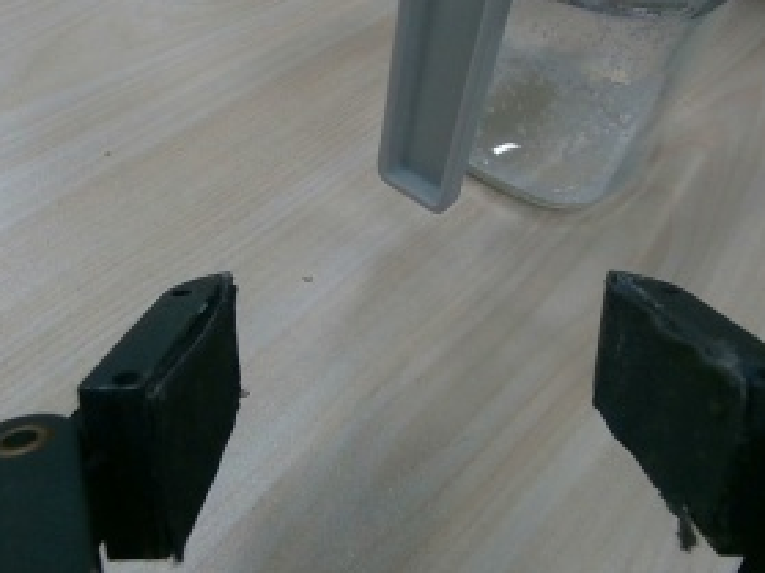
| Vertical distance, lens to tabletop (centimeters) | 13.3 |
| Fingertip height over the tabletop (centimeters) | 3.8 |
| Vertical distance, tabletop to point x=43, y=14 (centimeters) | 0.0 |
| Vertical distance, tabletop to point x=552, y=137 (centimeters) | 2.8 |
